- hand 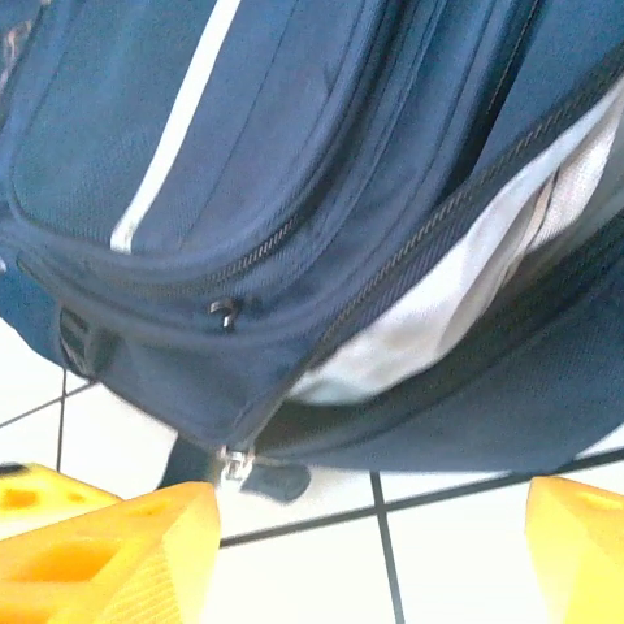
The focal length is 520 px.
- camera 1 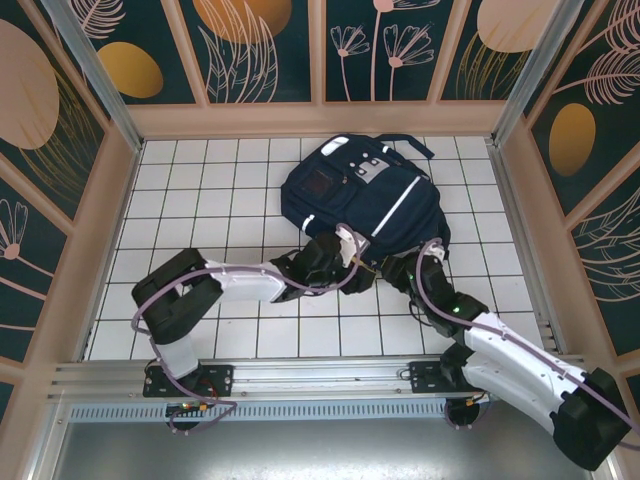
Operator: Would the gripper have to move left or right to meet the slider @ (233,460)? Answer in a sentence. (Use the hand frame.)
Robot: I'm going with left.
